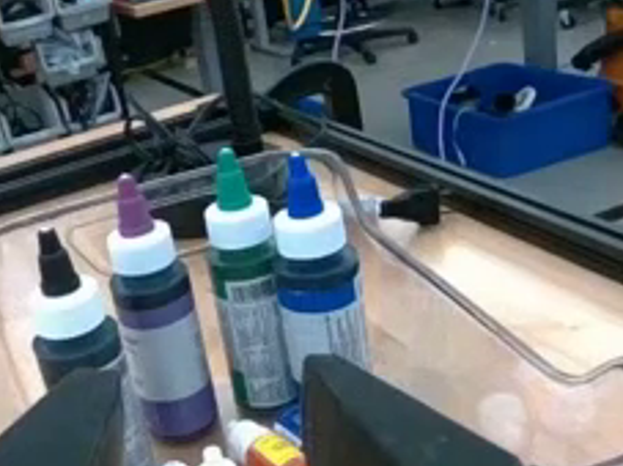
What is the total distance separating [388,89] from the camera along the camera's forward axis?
3336 millimetres

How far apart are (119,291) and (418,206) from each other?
252mm

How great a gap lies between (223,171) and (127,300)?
67 mm

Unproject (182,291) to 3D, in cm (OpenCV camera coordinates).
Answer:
(-5.4, 2.5, 36.8)

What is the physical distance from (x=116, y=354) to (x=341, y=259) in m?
0.097

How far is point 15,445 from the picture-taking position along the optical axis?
7.5 centimetres

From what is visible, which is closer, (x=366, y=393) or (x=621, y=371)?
(x=366, y=393)

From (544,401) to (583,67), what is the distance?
2.702 metres

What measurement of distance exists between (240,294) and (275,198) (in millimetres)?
255

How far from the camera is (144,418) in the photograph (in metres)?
0.381

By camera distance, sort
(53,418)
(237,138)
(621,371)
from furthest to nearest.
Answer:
(237,138)
(621,371)
(53,418)

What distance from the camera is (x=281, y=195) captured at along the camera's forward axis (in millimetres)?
629

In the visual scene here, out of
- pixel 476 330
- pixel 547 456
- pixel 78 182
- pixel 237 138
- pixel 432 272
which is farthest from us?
pixel 78 182

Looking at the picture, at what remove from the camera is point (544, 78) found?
289.7 centimetres

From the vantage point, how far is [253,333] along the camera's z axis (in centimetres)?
38.5

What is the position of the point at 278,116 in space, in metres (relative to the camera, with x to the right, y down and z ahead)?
(-0.031, -0.100, 0.778)

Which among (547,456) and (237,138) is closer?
(547,456)

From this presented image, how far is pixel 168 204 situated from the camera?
60.9 centimetres

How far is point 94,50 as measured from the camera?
7.527 feet

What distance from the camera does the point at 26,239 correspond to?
0.655 metres

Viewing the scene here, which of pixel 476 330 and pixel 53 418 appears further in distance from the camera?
pixel 476 330

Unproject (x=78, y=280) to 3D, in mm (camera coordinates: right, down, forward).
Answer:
(-91, 19, 339)

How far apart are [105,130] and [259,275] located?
20.35 inches
